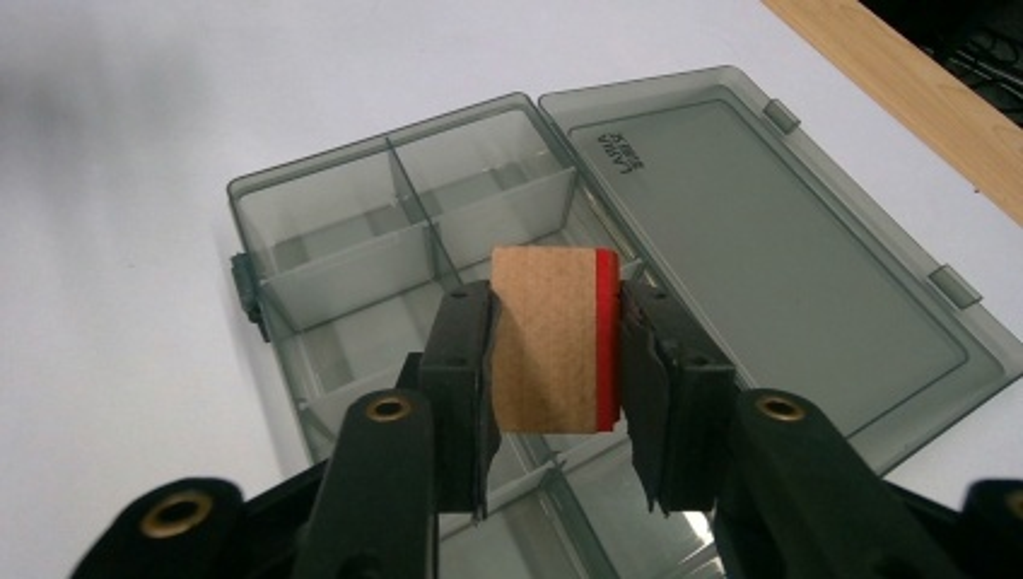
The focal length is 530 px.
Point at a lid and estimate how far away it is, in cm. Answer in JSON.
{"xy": [850, 324], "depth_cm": 22.3}
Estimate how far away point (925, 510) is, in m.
0.061
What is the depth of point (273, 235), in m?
0.228
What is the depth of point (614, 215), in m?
0.202
